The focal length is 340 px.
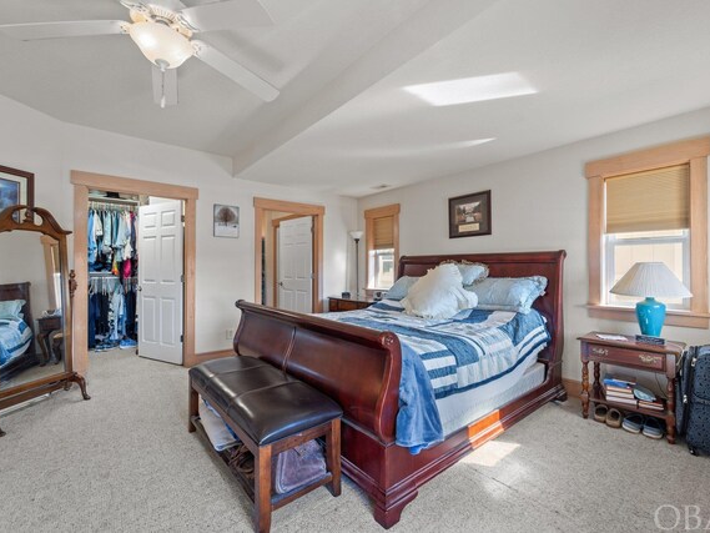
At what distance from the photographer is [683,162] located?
8.09 ft

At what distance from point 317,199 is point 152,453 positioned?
3689 millimetres

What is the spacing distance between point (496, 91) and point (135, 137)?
3583 mm

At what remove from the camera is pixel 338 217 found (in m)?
5.27

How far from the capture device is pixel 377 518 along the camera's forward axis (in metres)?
1.56

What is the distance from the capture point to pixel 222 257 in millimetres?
4261

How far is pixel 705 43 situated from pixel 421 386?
2.21 meters

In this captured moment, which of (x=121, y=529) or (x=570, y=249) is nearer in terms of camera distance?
(x=121, y=529)

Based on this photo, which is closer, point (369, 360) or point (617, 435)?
point (369, 360)

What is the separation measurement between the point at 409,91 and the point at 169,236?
10.9 ft

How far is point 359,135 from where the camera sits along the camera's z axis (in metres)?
2.85

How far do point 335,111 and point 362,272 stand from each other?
311cm

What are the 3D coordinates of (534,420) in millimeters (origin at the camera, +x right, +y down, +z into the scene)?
(1343, 1145, 2535)

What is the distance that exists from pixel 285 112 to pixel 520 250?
8.47 feet

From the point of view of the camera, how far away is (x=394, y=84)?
205 cm

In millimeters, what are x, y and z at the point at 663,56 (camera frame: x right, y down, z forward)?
(1635, -1111, 1791)

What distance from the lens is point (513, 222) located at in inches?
136

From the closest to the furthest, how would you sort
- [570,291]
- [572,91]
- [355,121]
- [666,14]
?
[666,14] < [572,91] < [355,121] < [570,291]

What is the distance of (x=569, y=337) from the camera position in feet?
9.97

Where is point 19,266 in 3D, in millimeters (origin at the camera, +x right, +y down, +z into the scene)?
(-2702, 0, 2795)

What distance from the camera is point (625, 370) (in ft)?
8.94

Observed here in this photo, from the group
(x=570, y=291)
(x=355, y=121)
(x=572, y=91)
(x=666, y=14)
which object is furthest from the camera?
(x=570, y=291)
